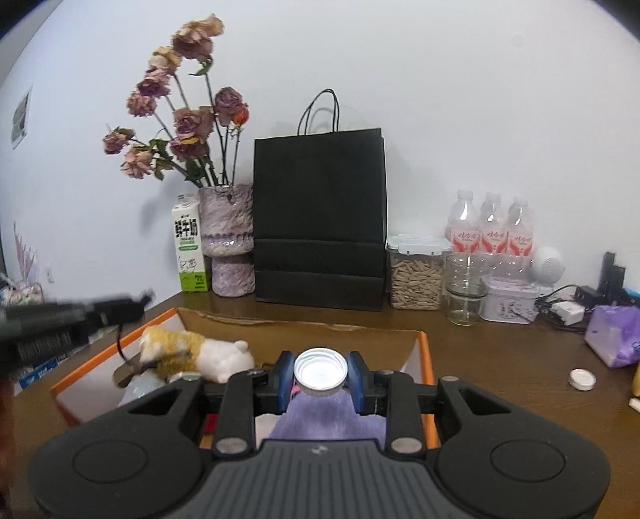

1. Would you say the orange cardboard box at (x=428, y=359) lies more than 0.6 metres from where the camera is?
No.
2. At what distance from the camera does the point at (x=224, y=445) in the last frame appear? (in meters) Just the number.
0.056
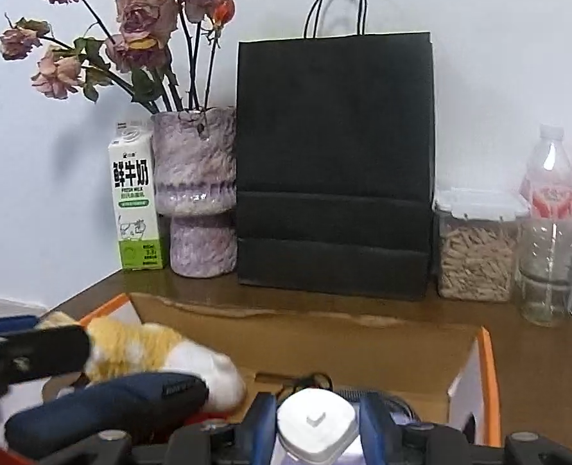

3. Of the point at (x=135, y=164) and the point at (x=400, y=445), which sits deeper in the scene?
point at (x=135, y=164)
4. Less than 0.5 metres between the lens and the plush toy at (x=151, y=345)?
Yes.
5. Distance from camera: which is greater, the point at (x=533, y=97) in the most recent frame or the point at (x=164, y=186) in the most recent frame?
point at (x=164, y=186) in the most recent frame
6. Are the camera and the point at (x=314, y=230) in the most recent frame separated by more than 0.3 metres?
Yes.
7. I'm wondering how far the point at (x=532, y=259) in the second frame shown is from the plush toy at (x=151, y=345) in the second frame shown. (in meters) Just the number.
0.440
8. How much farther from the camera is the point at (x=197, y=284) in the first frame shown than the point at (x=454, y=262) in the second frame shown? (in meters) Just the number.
0.109
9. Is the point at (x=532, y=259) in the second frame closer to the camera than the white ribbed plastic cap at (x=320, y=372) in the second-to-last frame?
No.
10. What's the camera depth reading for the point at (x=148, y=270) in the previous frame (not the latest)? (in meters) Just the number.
0.843
